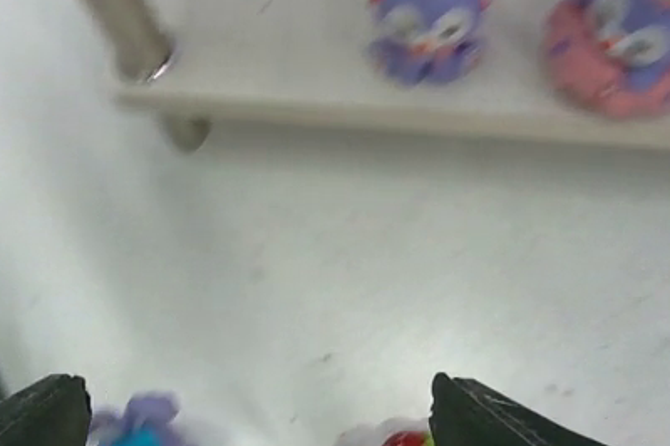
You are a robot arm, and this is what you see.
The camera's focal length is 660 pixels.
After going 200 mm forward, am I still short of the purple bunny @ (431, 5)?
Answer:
no
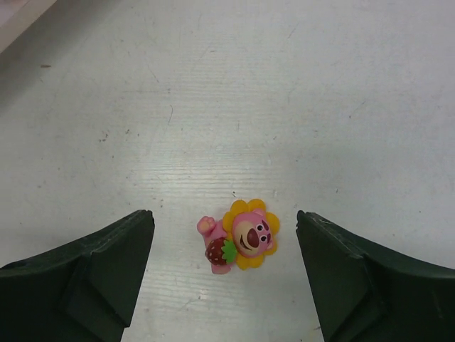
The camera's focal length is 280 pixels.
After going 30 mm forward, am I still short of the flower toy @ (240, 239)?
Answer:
no
